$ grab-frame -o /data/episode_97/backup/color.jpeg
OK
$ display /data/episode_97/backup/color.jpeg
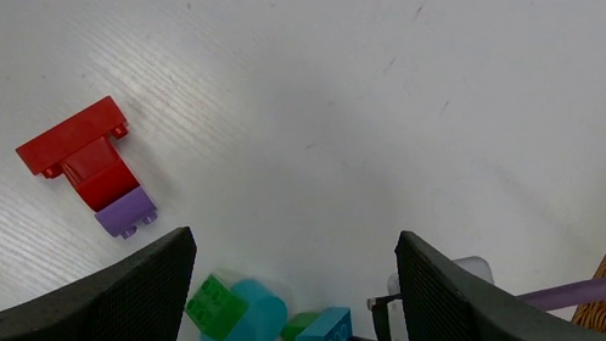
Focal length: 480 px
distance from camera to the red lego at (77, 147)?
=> 29.1 cm
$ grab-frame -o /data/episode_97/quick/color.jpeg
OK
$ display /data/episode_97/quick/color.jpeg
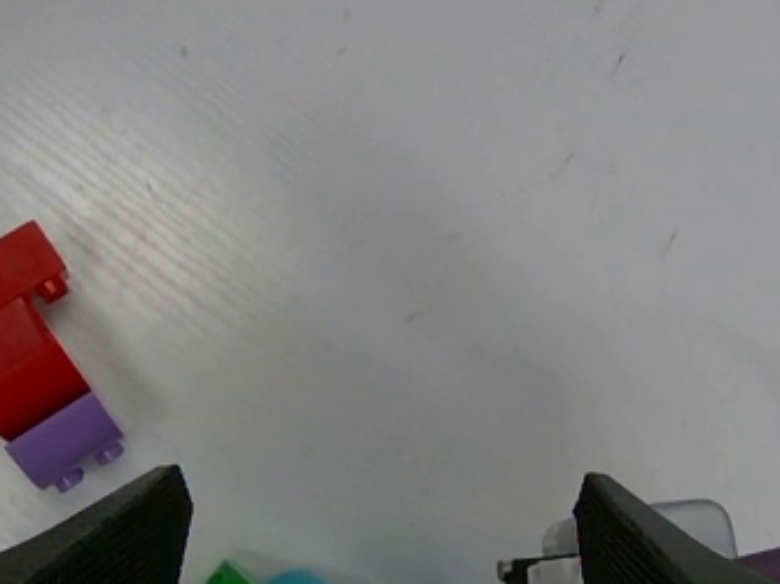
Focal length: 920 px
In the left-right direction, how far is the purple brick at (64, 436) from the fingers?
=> 10.7 cm to the left
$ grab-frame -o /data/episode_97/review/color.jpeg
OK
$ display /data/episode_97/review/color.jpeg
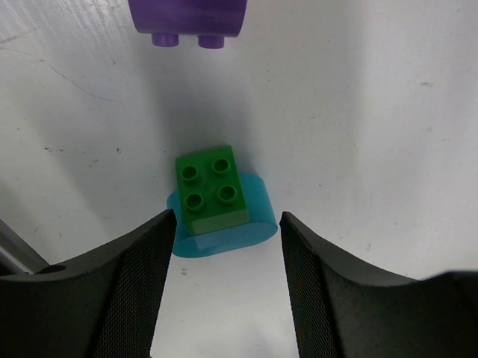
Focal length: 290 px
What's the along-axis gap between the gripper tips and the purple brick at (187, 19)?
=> 0.8 cm
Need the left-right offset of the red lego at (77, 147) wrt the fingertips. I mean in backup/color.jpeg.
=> 14.0 cm to the left
